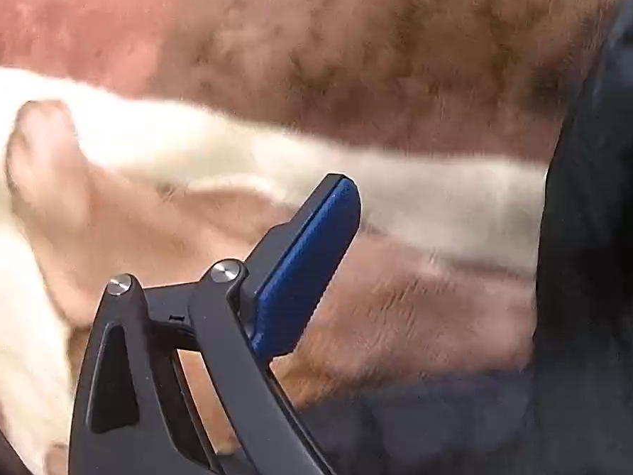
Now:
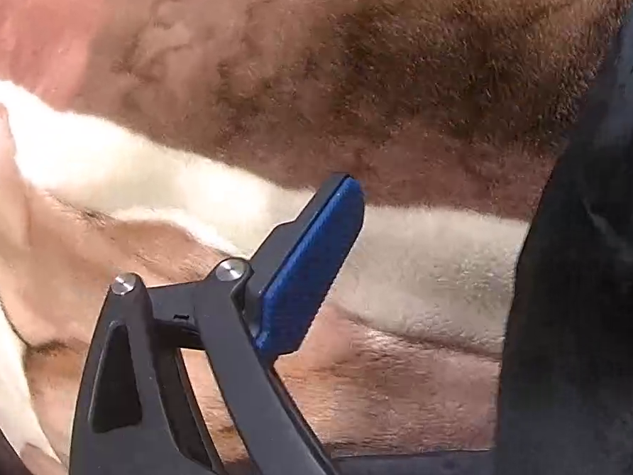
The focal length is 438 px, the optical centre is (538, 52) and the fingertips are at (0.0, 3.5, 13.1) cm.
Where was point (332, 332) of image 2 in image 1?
[392, 264]
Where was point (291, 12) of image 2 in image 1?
[349, 14]
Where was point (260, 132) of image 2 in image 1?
[328, 107]
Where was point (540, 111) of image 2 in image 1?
[546, 81]
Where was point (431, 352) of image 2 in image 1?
[472, 280]
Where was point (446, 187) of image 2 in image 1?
[478, 141]
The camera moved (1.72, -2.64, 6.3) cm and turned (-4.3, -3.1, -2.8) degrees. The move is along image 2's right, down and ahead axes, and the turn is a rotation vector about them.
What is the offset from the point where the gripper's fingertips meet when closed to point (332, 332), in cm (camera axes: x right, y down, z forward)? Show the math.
Match in image 1: (392, 264)
Lens distortion: too large to triangulate
Depth by eye ≈ 13.7 cm
Right of the camera ≈ -8.4 cm
Down from the camera ≈ 11.4 cm
Offset = (right, down, depth) − fingertips = (-8.4, 11.4, 13.7) − (0.0, 3.5, 13.1) = (-8.4, 7.9, 0.6) cm
If I closed now, would that point be between the fingertips? no
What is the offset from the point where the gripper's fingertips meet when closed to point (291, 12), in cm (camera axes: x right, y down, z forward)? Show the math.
Match in image 1: (349, 14)
Lens distortion: too large to triangulate
Depth by eye ≈ 17.7 cm
Right of the camera ≈ -11.3 cm
Down from the camera ≈ -1.8 cm
Offset = (right, down, depth) − fingertips = (-11.3, -1.8, 17.7) − (0.0, 3.5, 13.1) = (-11.3, -5.3, 4.6) cm
If I closed now, would that point be between the fingertips? no
